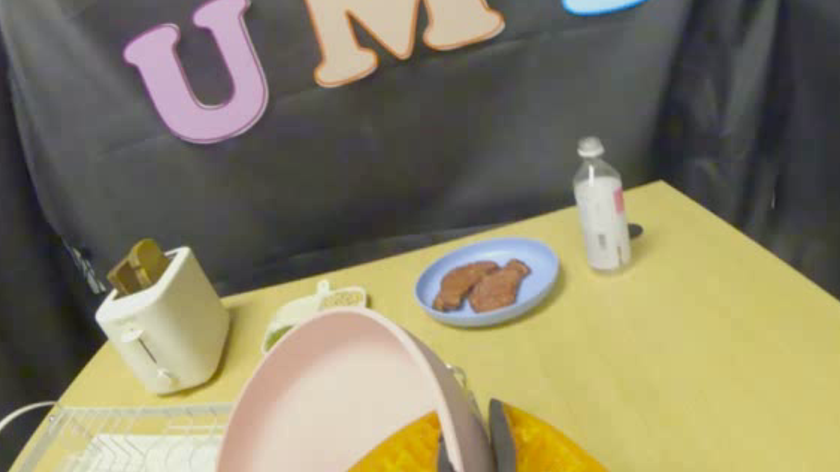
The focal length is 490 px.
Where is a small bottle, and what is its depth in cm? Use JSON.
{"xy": [597, 181], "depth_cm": 57.1}
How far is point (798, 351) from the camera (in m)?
0.40
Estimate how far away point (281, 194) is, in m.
0.92
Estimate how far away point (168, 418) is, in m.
0.51
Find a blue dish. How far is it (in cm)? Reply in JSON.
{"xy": [510, 248], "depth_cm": 70.8}
